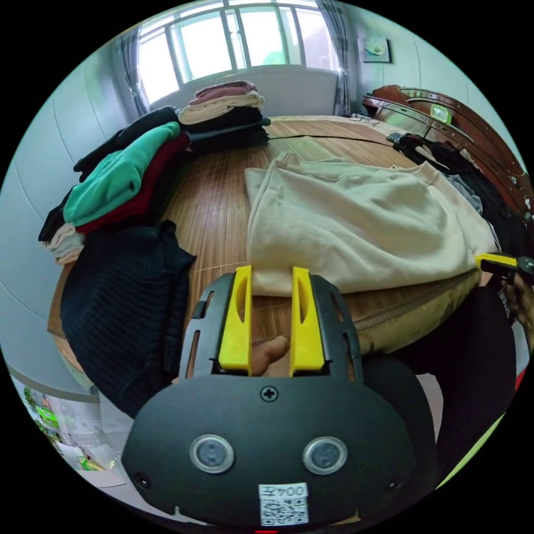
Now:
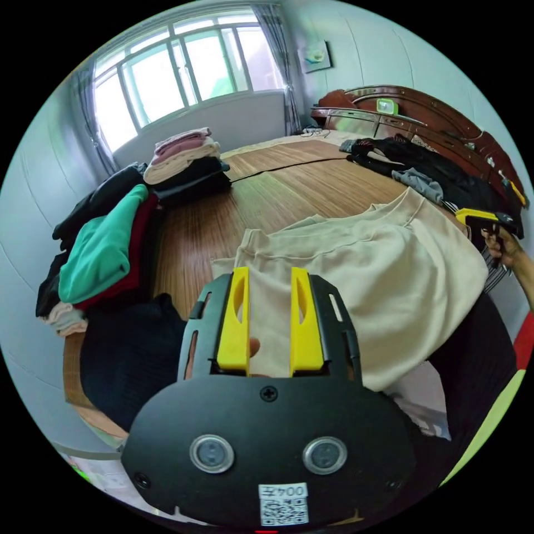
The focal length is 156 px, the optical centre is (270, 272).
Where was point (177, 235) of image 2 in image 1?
[200, 174]
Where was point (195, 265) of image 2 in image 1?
[212, 200]
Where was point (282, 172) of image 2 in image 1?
[324, 140]
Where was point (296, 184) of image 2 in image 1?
[337, 152]
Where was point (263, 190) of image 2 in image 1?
[302, 150]
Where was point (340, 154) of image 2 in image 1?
[387, 142]
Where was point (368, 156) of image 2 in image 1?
[415, 150]
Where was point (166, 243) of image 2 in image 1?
[187, 181]
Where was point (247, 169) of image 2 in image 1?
[288, 131]
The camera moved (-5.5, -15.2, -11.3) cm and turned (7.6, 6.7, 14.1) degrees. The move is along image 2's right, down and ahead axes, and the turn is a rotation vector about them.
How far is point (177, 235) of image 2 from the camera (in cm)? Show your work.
Match in image 1: (200, 174)
Lens distortion: too large to triangulate
Depth ≈ 112.9 cm
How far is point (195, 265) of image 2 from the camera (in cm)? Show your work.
Match in image 1: (212, 200)
Lens distortion: too large to triangulate
Depth ≈ 88.8 cm
